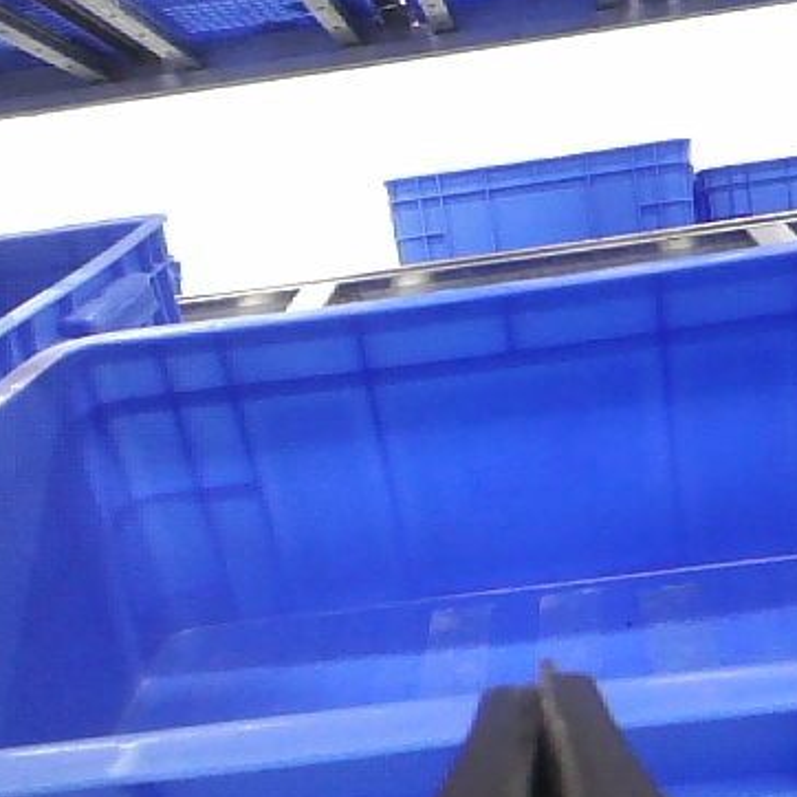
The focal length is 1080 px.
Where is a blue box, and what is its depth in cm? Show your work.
Position in the image: (630, 188)
Edges: (396, 223), (692, 181)
Apparent size = √((692 − 396)² + (223 − 181)²) = 299 px
True size ≈ 42.6 cm
Distance = focal length × true size / apparent size = 1080 × 42.6 / 299 = 153.9 cm
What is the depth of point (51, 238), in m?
0.82
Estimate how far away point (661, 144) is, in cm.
152.6
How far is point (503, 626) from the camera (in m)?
0.53
